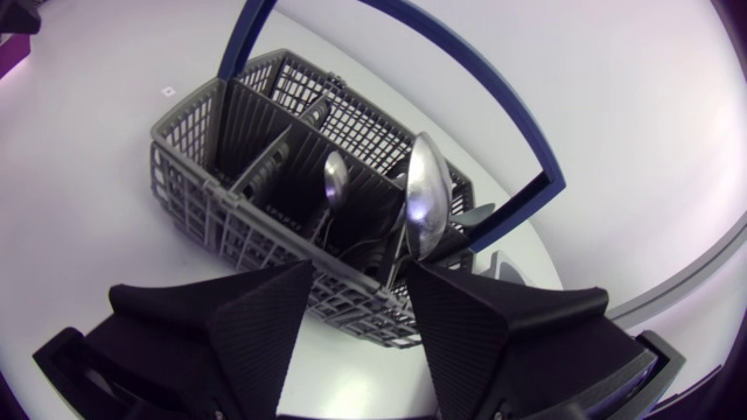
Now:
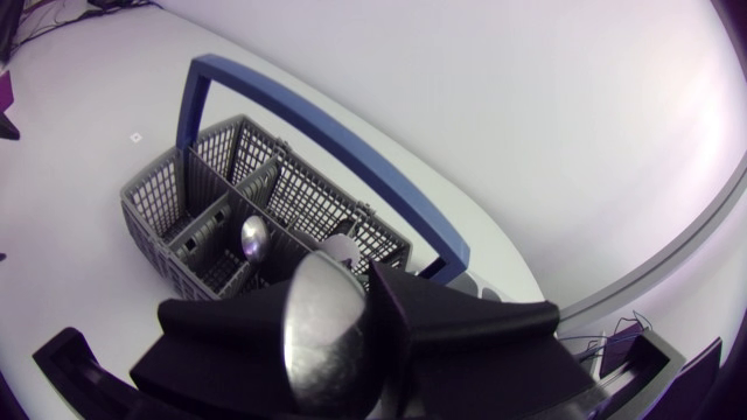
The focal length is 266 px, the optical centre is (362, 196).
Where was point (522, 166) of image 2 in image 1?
[563, 168]
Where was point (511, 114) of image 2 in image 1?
[559, 115]
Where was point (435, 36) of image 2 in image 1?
[494, 26]
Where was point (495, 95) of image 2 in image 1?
[546, 93]
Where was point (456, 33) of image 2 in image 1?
[515, 25]
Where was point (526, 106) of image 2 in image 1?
[575, 109]
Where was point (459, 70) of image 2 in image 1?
[514, 63]
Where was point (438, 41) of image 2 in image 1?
[496, 31]
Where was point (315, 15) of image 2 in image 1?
out of view
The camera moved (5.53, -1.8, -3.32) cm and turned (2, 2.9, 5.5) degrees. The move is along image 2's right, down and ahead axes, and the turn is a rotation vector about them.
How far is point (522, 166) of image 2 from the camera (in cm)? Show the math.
Same point in image 1: (563, 168)
Lens distortion: too large to triangulate
Estimated depth ≈ 54.6 cm
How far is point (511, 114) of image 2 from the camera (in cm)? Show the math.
Same point in image 1: (559, 115)
Lens distortion: too large to triangulate
Estimated depth ≈ 48.5 cm
